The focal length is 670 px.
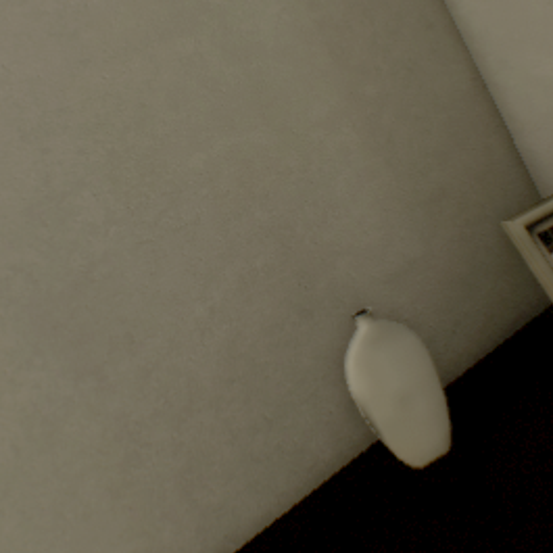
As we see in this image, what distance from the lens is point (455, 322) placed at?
1114 mm

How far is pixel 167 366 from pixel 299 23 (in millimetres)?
557

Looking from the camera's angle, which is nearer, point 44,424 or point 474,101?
point 44,424

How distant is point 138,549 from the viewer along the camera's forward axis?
0.87 metres

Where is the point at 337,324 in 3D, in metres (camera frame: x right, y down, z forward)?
(0.08, 0.06, 1.01)

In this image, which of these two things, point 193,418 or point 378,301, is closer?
point 193,418

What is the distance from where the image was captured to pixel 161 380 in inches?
35.1

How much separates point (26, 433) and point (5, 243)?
0.74ft

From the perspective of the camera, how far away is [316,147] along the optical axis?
102cm

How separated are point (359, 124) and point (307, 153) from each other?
0.11 metres

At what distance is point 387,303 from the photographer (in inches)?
41.6

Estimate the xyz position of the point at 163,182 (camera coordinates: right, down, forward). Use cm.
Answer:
(-16, -13, 90)

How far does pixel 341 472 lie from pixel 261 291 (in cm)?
26

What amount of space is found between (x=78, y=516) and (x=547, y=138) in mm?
917

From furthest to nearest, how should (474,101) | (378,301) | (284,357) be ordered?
1. (474,101)
2. (378,301)
3. (284,357)

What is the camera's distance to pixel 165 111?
908 millimetres

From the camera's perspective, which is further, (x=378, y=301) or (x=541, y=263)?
(x=378, y=301)

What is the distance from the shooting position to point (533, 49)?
42.3 inches

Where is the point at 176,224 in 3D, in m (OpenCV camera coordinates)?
(-0.14, -0.07, 0.91)

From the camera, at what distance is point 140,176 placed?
0.89 metres

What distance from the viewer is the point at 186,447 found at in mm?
903

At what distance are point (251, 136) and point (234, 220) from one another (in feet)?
0.42

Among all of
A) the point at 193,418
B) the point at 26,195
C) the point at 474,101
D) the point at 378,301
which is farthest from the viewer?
the point at 474,101
